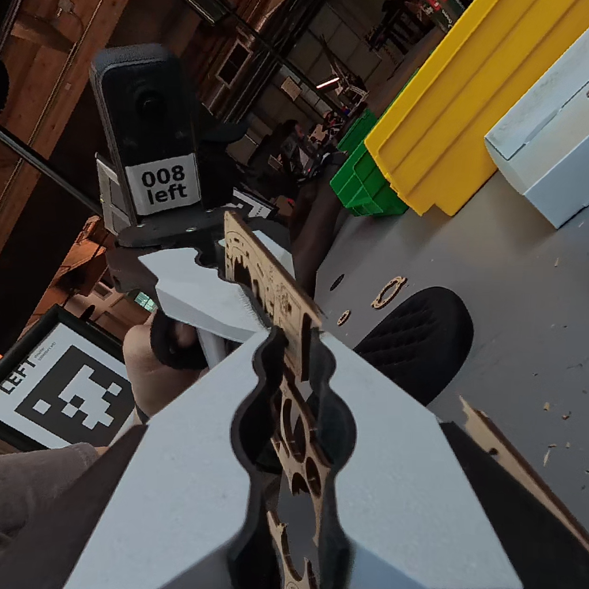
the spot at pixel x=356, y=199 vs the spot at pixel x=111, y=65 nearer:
spot at pixel x=111, y=65
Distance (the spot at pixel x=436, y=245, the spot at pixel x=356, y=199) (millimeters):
436
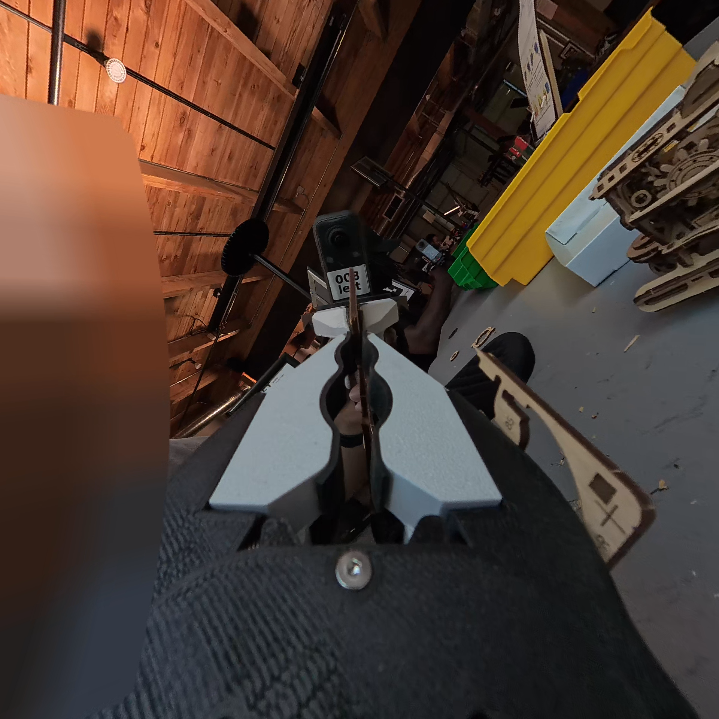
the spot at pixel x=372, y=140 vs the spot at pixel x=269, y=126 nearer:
spot at pixel x=269, y=126
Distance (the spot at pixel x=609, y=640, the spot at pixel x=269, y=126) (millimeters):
4739
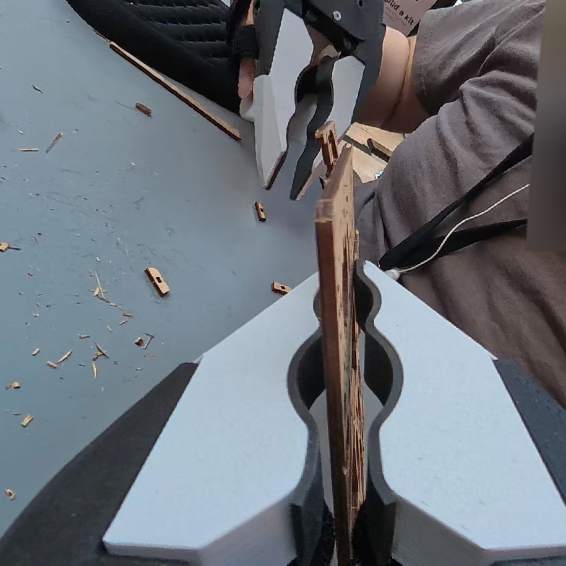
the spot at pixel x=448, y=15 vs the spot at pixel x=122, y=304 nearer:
spot at pixel x=122, y=304
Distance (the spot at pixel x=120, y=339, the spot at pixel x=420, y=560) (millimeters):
179
